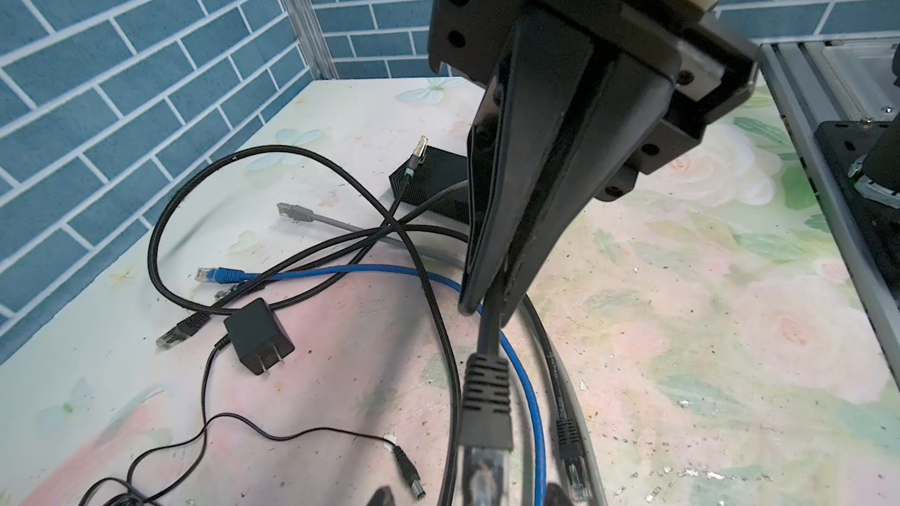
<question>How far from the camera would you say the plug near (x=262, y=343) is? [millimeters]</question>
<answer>282</answer>
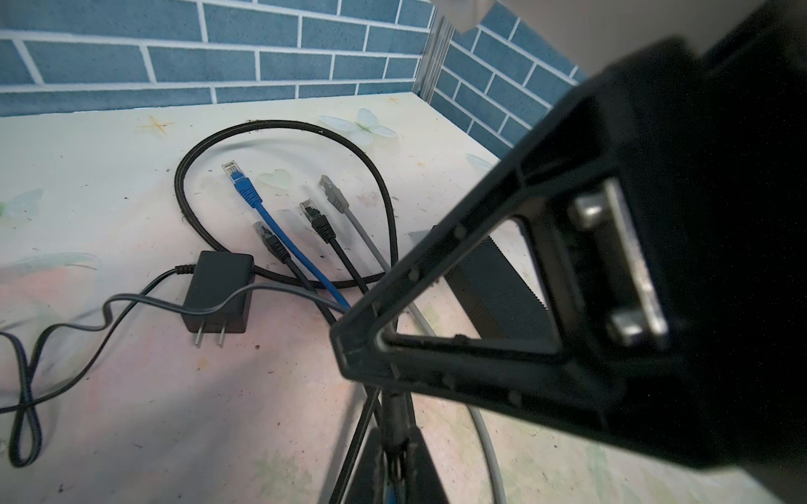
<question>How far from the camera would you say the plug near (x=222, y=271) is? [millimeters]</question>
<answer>199</answer>
